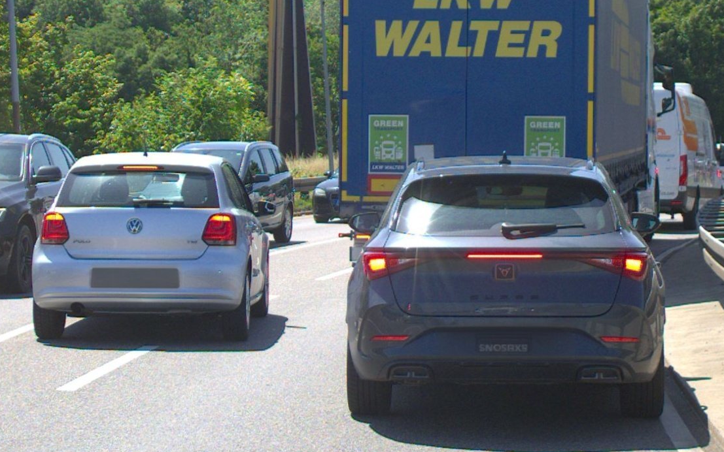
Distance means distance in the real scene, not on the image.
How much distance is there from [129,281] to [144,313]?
29 cm

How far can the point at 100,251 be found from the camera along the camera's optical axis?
16686mm

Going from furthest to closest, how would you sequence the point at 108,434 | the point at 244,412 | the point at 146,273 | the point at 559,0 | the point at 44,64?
the point at 44,64 > the point at 559,0 > the point at 146,273 > the point at 244,412 > the point at 108,434

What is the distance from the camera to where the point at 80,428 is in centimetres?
1173

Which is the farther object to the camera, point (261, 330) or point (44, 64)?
point (44, 64)

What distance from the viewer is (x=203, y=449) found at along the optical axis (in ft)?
36.6

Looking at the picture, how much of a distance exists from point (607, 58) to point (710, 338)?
5.35 m

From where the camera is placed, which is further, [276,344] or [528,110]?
[528,110]

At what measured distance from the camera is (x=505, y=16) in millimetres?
22055

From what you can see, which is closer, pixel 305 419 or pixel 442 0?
pixel 305 419

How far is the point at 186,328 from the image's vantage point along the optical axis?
55.4ft

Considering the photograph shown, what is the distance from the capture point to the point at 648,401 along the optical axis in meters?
12.0

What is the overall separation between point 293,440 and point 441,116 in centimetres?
1111

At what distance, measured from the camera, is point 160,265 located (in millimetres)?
16577

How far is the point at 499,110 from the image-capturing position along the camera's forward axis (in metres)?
22.1

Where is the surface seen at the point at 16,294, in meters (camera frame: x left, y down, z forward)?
(3.46, 0.68, 22.31)

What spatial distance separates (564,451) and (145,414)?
252 cm

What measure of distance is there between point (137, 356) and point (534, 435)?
4.74 meters

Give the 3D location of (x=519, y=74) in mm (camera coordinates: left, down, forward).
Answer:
(-1549, -1485, 22056)

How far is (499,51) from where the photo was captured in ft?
72.5

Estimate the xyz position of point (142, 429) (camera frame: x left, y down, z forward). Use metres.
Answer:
(1.17, 1.08, 11.95)

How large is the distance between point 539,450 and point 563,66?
1108 centimetres

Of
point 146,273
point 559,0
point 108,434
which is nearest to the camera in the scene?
point 108,434
